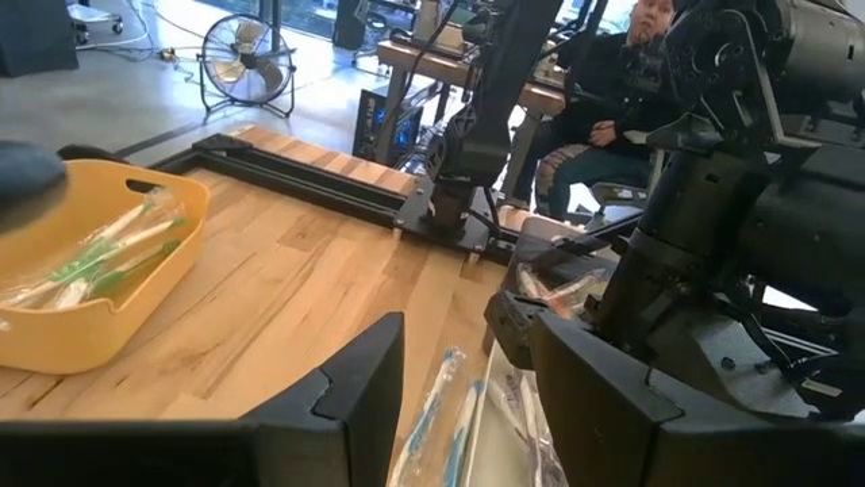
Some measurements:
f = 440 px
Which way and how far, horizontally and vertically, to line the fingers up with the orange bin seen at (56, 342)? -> To aim the arm at the orange bin seen at (56, 342), jog it 27.1 centimetres left and 10.7 centimetres down.
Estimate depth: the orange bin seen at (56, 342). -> From the lens, the orange bin seen at (56, 342) is about 29.7 centimetres away.
